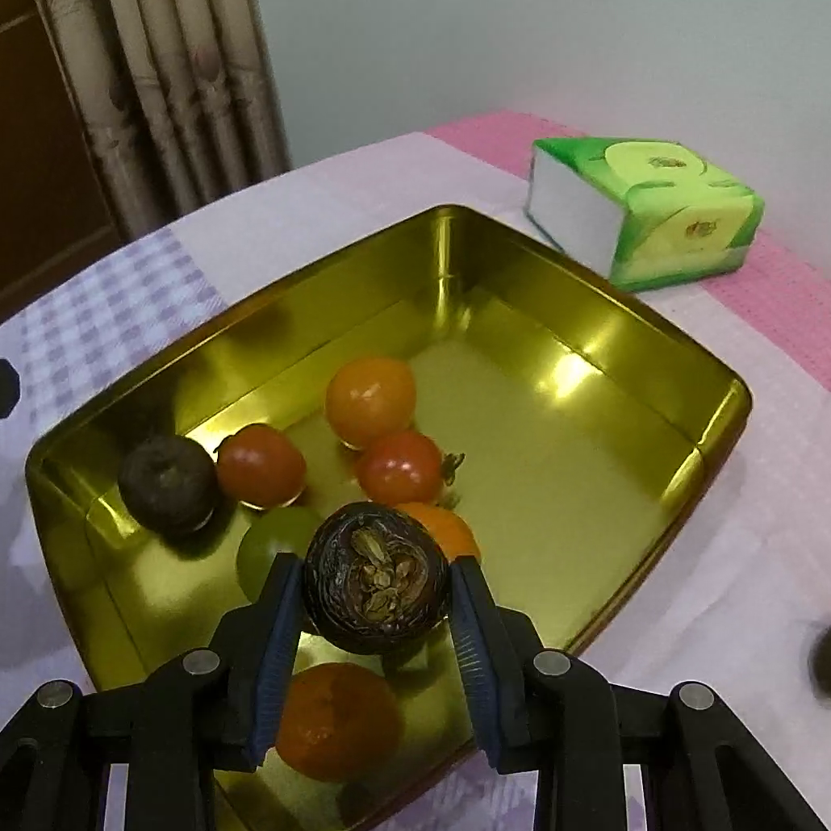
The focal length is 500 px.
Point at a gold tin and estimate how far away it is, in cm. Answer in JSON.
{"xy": [653, 323], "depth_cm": 17.9}
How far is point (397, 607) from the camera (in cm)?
10.5
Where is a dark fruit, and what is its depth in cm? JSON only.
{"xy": [375, 579], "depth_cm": 10.6}
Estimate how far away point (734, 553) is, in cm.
16.4
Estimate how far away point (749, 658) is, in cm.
13.8
